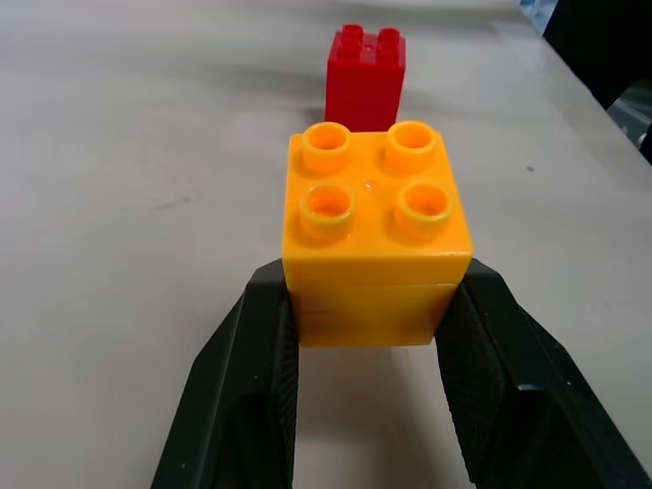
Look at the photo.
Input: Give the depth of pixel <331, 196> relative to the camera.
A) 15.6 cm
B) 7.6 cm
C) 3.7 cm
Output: B)
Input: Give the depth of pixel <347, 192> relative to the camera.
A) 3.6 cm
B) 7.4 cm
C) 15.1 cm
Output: B)
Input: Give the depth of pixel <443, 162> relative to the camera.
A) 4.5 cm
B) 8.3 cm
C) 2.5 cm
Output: B)
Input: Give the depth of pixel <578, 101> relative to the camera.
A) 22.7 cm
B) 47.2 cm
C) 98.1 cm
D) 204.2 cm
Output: A)
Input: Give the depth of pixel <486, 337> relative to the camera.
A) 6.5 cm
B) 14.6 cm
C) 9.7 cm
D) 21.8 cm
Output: A)
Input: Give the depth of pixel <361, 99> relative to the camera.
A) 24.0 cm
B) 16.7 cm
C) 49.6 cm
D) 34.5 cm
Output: B)
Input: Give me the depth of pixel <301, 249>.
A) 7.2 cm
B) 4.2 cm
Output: A)
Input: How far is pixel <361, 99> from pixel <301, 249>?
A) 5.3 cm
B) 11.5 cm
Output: B)
